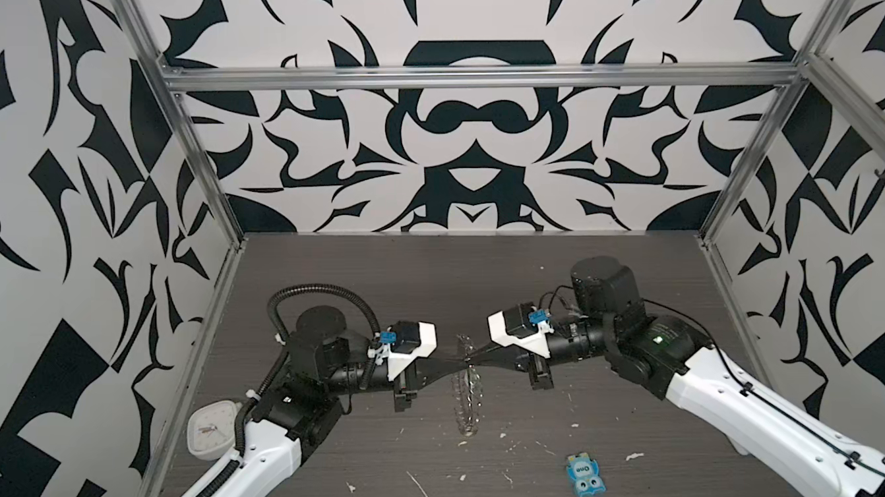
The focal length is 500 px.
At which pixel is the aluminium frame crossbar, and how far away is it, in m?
(171, 76), 0.928 m
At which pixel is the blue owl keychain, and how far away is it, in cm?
(584, 472), 85.0 cm
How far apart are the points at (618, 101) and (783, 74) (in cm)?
30.1
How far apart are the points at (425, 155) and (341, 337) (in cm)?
63.4
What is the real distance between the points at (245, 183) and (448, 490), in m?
0.80
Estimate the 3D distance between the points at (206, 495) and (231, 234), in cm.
89.1
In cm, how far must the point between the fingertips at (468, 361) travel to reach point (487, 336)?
10.5
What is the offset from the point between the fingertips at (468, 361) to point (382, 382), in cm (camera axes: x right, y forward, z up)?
-10.9, -2.8, -2.2
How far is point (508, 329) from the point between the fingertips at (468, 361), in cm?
12.5
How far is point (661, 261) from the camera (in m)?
1.22
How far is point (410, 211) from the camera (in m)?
1.22
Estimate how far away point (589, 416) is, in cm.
93.7
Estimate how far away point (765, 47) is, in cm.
92.9
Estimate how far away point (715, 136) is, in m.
1.08
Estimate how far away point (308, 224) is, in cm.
125.3
